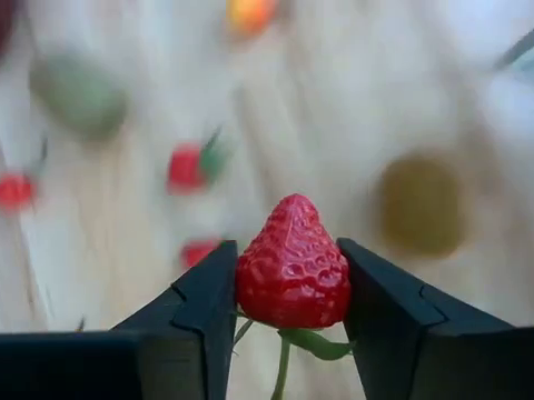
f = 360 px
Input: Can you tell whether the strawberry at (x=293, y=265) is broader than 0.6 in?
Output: yep
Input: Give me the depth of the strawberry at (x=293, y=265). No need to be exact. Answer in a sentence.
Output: Along the camera's viewing axis, the strawberry at (x=293, y=265) is 9 cm out.
